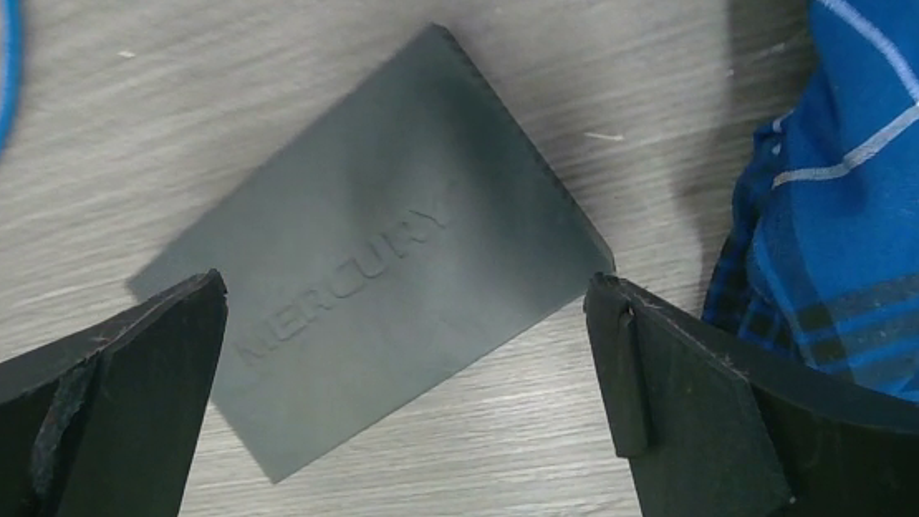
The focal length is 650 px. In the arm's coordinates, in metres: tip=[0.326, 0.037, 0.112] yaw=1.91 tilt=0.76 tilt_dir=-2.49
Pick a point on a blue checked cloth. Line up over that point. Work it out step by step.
Blue checked cloth: at (830, 277)
Spot straight below the gripper: (468, 234)
Error right in the picture ≈ 0.099 m
Error up in the picture ≈ 0.000 m
Picture right, in the arm's axes = (cos(yaw), sin(yaw)) = (cos(1.91), sin(1.91)) = (-0.333, 0.943)
Picture up, in the arm's axes = (-sin(yaw), cos(yaw)) = (-0.943, -0.333)
Move = error right × picture right + error up × picture up = 0.099 × (-0.333, 0.943) + 0.000 × (-0.943, -0.333) = (-0.033, 0.093) m
New position = tip + move = (0.326, 0.037) + (-0.033, 0.093) = (0.293, 0.130) m
Length of the move = √((-0.033)² + 0.093²) = 0.099 m
Lined up to begin with (within 0.02 m)? 0.099 ≥ 0.02, so no
